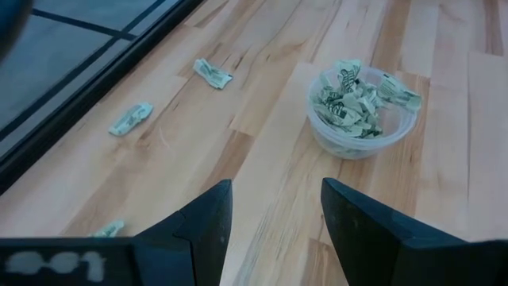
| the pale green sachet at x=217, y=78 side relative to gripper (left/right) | Left |
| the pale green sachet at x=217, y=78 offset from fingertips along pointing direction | 27 cm |
